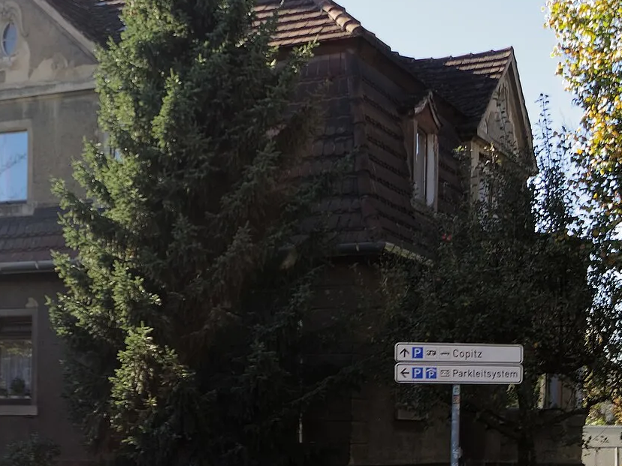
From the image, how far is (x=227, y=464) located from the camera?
703 inches

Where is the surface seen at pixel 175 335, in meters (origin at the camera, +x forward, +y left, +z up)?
(17.77, 1.74, -1.32)

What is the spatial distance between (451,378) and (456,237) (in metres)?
3.59

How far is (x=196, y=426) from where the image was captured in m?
17.7

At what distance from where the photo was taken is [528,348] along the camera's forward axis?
18.2 meters

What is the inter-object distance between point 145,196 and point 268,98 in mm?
2080

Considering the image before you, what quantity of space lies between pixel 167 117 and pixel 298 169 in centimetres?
224

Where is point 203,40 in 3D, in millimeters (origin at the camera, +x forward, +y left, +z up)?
(18565, 1449, 2595)

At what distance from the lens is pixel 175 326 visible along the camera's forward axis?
17.8 meters

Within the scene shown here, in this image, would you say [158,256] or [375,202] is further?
[375,202]

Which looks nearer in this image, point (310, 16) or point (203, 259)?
point (203, 259)

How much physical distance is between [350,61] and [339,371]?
5771mm

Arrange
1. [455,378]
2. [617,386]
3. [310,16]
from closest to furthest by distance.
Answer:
[455,378] < [617,386] < [310,16]

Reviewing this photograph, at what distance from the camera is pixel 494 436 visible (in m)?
26.6

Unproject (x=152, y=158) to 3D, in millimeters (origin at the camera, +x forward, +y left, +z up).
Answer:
(18059, 2080, 973)

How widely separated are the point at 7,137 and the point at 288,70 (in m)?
7.91

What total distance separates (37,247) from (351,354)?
651 cm

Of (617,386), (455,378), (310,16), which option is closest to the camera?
(455,378)

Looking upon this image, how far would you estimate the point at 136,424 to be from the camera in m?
17.7

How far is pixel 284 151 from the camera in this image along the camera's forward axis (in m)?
18.7

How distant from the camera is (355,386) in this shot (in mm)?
18423

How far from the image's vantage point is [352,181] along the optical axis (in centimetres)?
2144

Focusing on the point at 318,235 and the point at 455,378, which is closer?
the point at 455,378
